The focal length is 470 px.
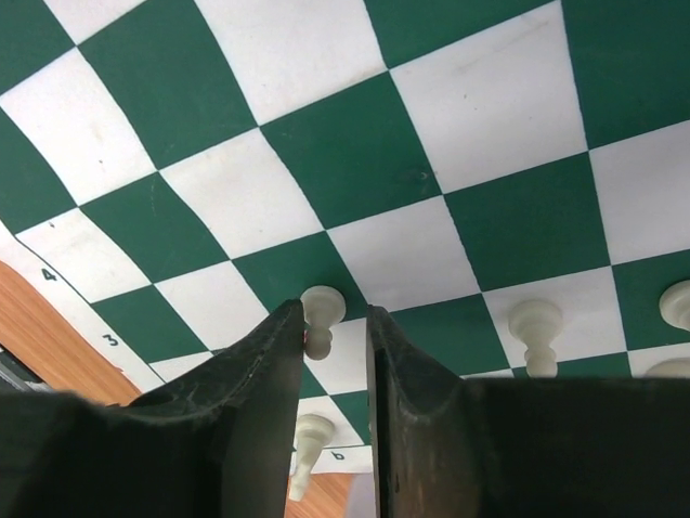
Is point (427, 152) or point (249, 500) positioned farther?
point (427, 152)

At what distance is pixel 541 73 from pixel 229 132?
0.08 metres

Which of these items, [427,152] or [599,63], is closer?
[599,63]

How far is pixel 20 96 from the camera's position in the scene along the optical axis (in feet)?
0.44

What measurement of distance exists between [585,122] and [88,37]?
125 mm

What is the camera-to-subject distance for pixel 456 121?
113 mm

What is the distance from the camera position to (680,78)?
0.10 meters

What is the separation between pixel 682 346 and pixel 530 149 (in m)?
0.09

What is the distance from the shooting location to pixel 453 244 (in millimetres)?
135

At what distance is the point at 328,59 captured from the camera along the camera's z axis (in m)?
0.11

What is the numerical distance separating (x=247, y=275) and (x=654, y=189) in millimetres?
122

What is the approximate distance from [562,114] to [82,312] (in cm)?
18.8

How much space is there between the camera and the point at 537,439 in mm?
31

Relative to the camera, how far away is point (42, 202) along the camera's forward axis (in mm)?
157

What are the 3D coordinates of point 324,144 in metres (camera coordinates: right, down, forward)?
(-0.005, -0.030, 0.124)

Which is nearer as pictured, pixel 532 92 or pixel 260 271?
pixel 532 92

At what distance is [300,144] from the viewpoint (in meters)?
0.12

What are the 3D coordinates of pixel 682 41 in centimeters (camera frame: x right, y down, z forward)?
(7.0, -4.5, 9.3)

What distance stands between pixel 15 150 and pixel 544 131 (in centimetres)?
15.6

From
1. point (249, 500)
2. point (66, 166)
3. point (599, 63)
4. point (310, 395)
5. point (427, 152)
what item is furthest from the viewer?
point (310, 395)

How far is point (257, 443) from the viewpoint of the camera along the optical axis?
0.08 m

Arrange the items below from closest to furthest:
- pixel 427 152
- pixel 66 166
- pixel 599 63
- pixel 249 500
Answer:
pixel 249 500 < pixel 599 63 < pixel 427 152 < pixel 66 166

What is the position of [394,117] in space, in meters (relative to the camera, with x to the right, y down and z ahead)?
(0.013, -0.035, 0.116)
